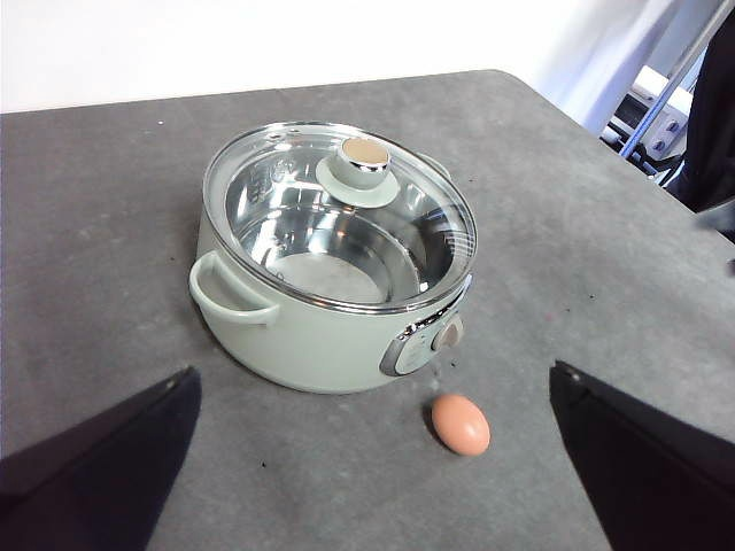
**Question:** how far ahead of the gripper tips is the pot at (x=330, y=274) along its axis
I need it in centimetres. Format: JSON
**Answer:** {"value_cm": 41.4}

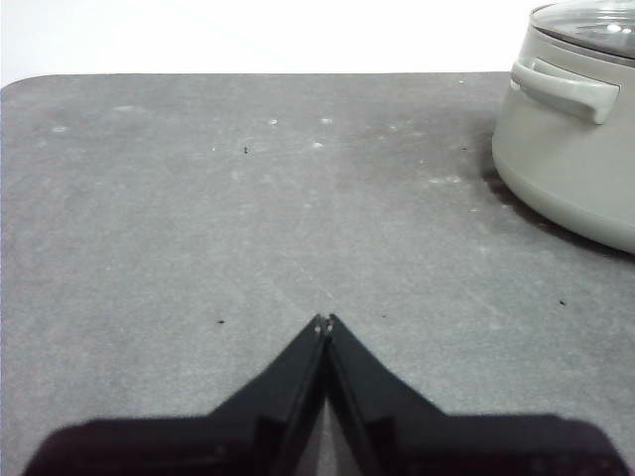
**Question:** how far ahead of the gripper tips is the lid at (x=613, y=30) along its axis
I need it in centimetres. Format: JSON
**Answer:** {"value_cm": 32.1}

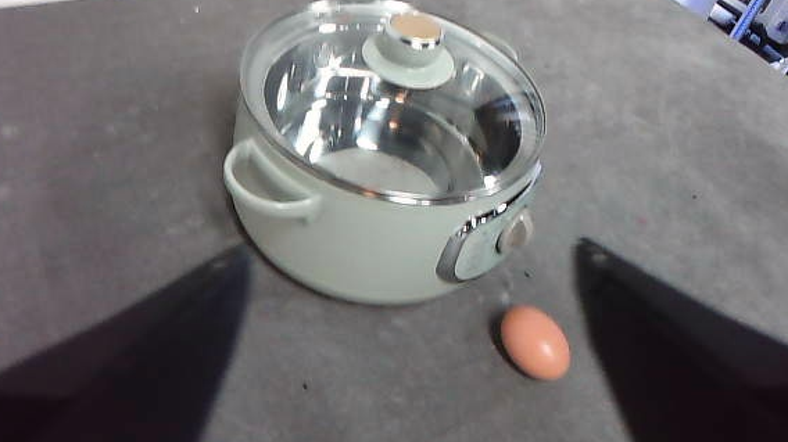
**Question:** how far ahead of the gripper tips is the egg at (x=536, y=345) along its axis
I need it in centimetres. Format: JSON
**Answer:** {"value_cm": 26.3}

